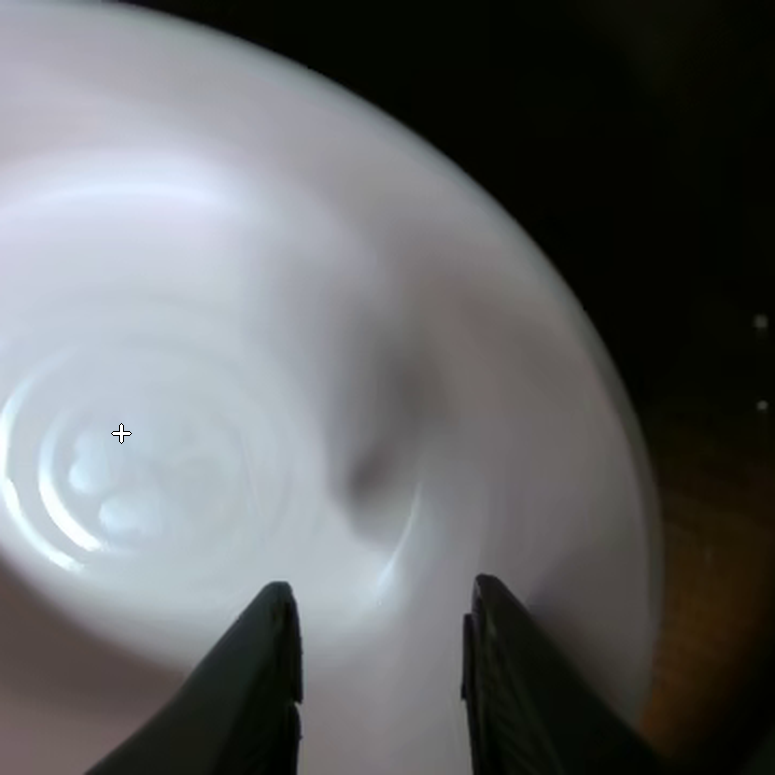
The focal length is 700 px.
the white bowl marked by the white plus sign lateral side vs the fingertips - Left
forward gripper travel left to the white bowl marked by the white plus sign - 4 centimetres
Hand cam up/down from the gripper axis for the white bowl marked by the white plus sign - Up
